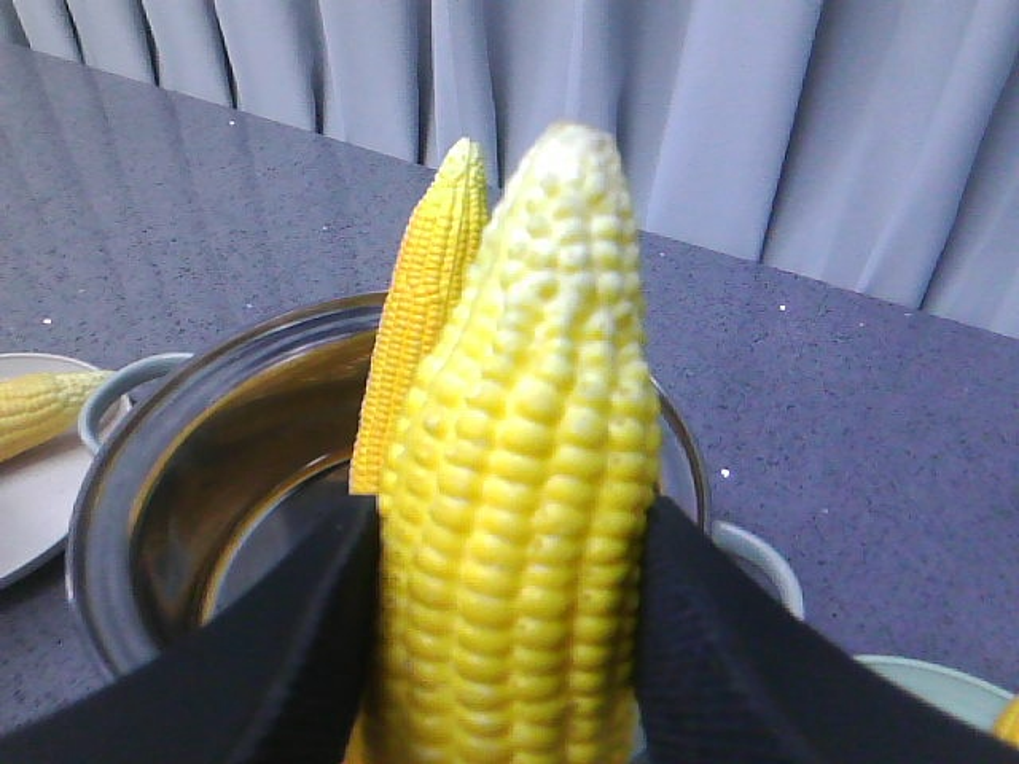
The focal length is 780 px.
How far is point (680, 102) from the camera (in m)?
0.595
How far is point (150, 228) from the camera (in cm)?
68.1
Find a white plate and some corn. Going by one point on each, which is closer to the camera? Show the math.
White plate: pixel (40, 481), depth ≈ 46.0 cm
Corn: pixel (521, 468), depth ≈ 10.1 cm
Compare the depths: 10.1 < 46.0
Closer: corn
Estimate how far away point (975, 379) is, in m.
0.539
